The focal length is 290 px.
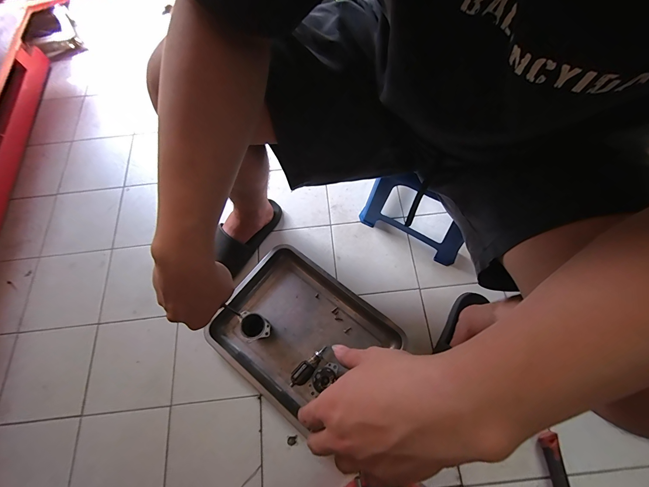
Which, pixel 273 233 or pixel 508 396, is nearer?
pixel 508 396

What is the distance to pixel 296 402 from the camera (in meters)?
0.633

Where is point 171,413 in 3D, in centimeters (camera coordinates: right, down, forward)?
(-33.4, 37.3, 64.6)

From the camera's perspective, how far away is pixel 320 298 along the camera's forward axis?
28.23 inches

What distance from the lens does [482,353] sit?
17.6 cm

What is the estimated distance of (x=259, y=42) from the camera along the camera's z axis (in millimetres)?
250

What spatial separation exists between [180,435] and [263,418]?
0.179m

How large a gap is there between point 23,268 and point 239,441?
2.360 feet

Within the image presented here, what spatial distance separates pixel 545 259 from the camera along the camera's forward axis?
300 mm

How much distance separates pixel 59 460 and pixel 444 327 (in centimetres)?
88.4

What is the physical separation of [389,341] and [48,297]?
0.848 meters

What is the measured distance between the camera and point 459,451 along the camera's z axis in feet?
0.520

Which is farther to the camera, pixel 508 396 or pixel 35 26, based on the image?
pixel 35 26

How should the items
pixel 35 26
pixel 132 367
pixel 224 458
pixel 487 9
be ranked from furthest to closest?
pixel 35 26
pixel 132 367
pixel 224 458
pixel 487 9

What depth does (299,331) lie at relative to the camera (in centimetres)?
69.0

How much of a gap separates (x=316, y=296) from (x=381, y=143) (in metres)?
0.404

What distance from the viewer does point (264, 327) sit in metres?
0.630

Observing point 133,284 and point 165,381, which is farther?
point 133,284

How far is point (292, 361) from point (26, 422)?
593 mm

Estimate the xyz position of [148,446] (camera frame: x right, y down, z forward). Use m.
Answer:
(-0.371, 0.428, 0.622)

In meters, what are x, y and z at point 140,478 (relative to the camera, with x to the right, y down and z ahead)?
(-0.375, 0.480, 0.600)

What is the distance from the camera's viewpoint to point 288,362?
26.25 inches

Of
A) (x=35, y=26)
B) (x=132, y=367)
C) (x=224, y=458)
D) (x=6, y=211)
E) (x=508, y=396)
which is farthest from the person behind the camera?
(x=35, y=26)
